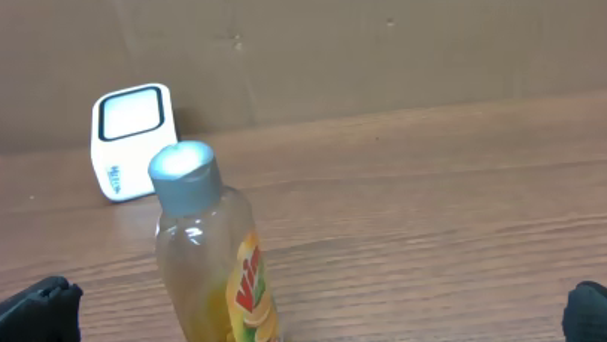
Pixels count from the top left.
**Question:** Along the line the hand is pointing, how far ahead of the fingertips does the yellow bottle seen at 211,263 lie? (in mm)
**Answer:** 110 mm.

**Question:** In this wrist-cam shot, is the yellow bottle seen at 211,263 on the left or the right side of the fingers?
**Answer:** Left.

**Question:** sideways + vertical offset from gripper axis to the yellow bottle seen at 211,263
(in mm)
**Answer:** Left: 59 mm / down: 84 mm.

